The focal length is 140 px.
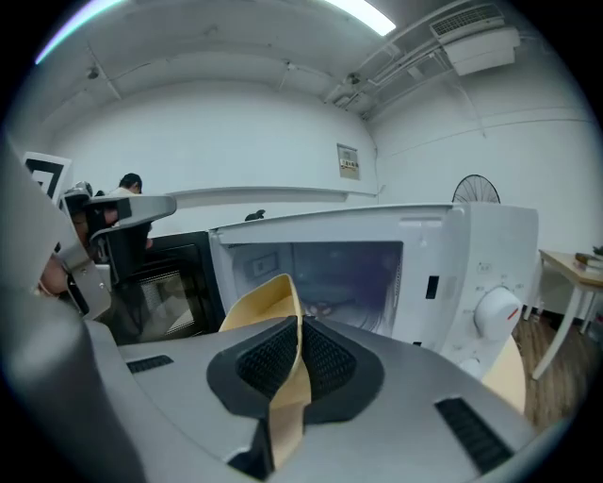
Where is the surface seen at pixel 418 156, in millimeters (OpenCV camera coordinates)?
(1816, -1329, 1595)

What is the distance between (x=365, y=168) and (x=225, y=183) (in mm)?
2246

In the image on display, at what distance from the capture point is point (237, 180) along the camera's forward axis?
1.45 meters

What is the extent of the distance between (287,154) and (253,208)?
32.70 inches

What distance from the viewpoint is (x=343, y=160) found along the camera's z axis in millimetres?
2019

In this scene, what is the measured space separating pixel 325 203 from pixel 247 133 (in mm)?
1426

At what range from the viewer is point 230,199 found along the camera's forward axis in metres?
1.54

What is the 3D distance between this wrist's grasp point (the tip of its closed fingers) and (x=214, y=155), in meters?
1.85

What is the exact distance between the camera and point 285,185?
1.69 meters

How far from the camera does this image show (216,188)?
1.38 metres

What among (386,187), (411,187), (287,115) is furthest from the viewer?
(386,187)

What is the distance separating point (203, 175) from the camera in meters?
1.29

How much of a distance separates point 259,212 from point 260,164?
0.69 m

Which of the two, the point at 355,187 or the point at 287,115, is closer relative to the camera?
the point at 287,115

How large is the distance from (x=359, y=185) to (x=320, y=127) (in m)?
1.11

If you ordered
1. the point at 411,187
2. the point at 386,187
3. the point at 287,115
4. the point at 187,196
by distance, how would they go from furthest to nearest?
1. the point at 386,187
2. the point at 411,187
3. the point at 287,115
4. the point at 187,196

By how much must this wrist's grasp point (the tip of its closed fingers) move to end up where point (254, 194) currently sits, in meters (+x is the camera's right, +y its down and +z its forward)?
(-0.551, -0.644, 1.546)

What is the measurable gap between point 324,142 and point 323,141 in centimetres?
3.2

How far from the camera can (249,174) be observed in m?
1.49

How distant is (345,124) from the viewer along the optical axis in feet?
6.46

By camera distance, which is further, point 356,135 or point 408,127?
point 356,135

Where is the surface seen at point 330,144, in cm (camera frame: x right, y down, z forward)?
(45.7, -149.4, 188.8)

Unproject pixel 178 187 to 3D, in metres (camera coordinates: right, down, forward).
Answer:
(-1.307, -0.598, 1.192)

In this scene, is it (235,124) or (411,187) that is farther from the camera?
(411,187)

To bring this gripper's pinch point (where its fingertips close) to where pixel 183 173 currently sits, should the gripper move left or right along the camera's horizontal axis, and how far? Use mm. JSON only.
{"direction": "left", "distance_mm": 1261}

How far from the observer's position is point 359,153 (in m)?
2.15
